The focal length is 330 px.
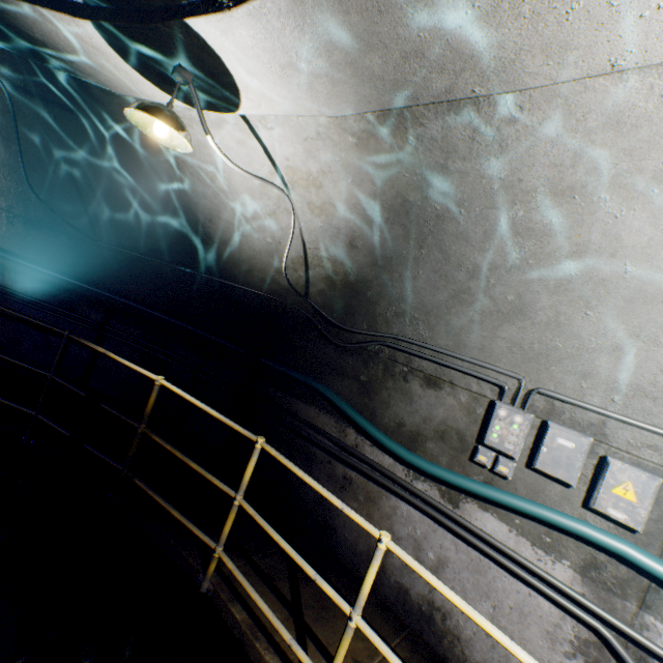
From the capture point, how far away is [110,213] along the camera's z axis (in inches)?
189

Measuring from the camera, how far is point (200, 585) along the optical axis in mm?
2758

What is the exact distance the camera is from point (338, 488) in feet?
12.5

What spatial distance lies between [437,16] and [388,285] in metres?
2.22

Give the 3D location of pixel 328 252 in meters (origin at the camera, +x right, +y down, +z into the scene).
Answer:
(-0.03, -0.89, 3.73)

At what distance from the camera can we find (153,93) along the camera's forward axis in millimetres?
3053

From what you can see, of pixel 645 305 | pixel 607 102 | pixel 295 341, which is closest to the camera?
pixel 607 102

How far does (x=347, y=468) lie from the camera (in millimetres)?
3789

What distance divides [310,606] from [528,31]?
406cm

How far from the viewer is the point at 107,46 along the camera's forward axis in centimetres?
260

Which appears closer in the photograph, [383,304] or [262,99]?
[262,99]

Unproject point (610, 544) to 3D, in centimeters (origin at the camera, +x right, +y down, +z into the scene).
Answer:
(191, 146, 227)

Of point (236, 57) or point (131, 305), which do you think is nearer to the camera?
point (236, 57)

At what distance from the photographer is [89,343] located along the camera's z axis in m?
3.60

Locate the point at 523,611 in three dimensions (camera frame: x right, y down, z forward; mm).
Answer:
(1514, 2207, 2611)

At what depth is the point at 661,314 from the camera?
2.09 meters

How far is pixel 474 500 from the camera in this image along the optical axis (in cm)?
299

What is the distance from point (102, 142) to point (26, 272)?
2430 mm

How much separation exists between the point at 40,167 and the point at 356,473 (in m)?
5.86

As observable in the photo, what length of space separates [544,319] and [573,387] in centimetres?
57

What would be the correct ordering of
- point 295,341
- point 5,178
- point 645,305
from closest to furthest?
point 645,305
point 295,341
point 5,178

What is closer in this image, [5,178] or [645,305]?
[645,305]

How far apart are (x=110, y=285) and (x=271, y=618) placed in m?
4.85
